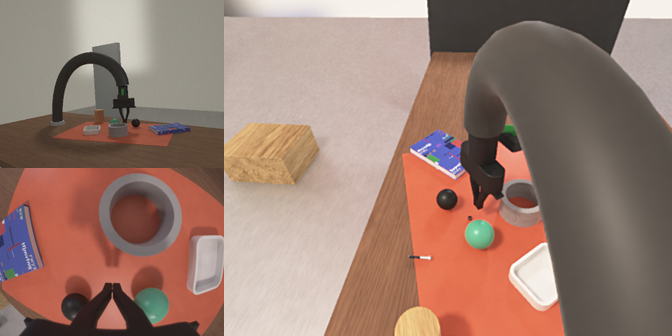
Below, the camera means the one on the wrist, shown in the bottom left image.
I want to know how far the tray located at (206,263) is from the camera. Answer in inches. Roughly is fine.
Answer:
7 in
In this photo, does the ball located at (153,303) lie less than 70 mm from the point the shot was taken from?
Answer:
No
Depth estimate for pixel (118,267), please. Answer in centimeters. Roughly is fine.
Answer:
17 cm
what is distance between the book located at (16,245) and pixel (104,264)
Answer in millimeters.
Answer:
163 mm
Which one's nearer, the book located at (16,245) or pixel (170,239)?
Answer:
Pixel (170,239)
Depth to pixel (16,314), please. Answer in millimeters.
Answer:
1036 mm
